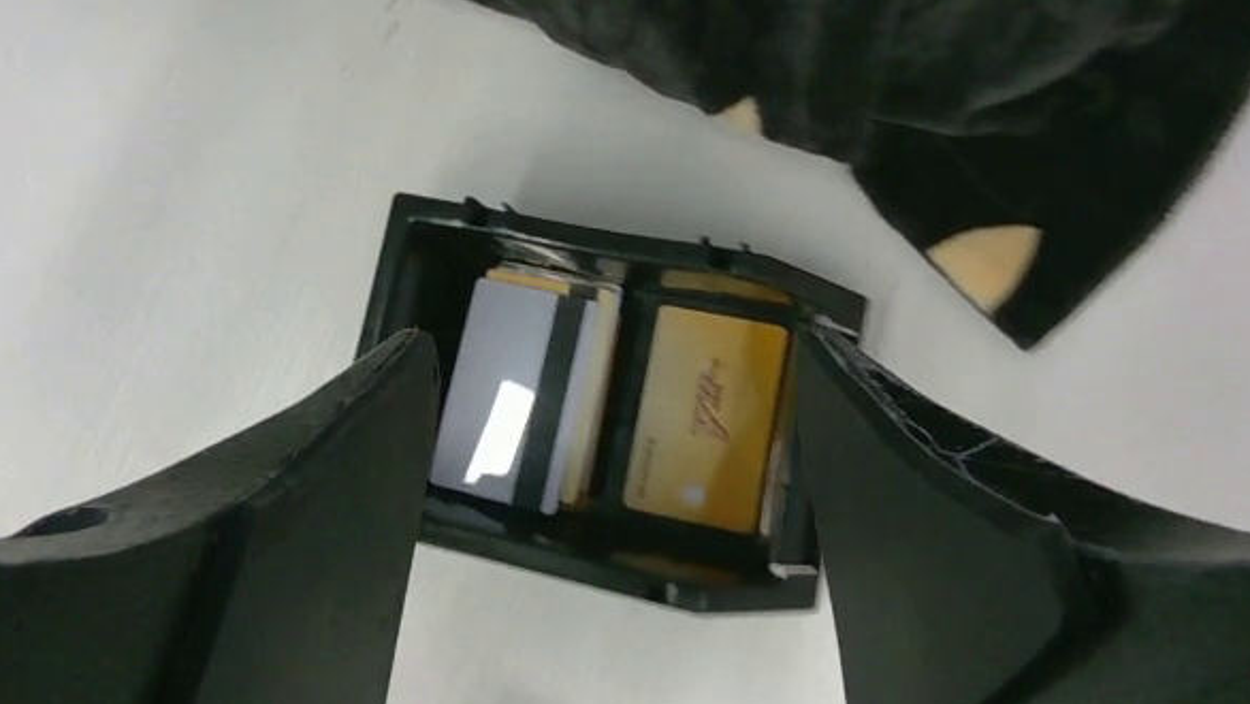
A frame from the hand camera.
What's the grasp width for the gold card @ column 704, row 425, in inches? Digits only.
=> 2.2
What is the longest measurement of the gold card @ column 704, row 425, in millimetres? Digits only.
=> 86
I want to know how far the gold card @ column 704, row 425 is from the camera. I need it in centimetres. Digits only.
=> 38.4
